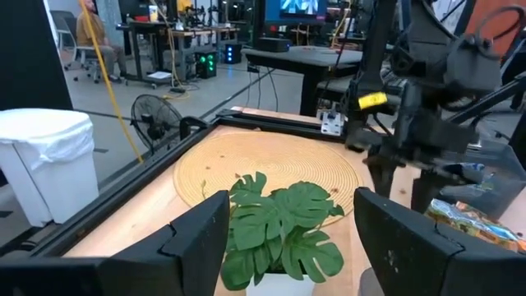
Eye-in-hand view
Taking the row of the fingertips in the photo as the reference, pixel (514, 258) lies below it.
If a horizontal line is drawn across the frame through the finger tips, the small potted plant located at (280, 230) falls below it.
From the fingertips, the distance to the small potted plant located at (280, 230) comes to 10.9cm.
